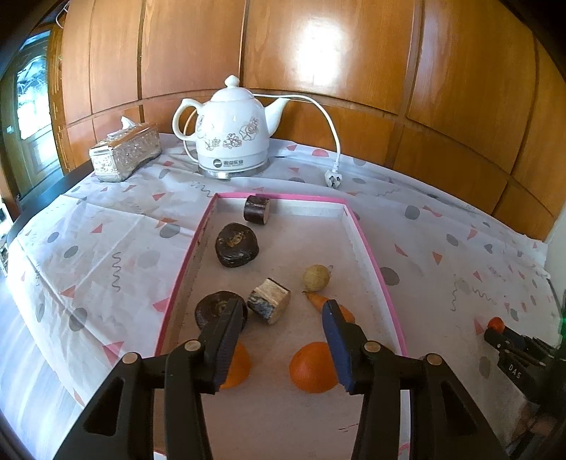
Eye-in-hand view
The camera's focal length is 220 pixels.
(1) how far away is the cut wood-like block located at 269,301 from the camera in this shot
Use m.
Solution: 0.165 m
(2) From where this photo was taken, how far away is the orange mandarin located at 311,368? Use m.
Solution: 0.121 m
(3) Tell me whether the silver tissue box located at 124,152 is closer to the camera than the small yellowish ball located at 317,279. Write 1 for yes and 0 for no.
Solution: 0
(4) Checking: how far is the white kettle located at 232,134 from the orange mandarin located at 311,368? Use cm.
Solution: 35.7 cm
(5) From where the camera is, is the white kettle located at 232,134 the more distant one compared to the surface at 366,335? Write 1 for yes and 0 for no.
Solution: 1
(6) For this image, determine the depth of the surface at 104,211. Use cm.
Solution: 29.7 cm
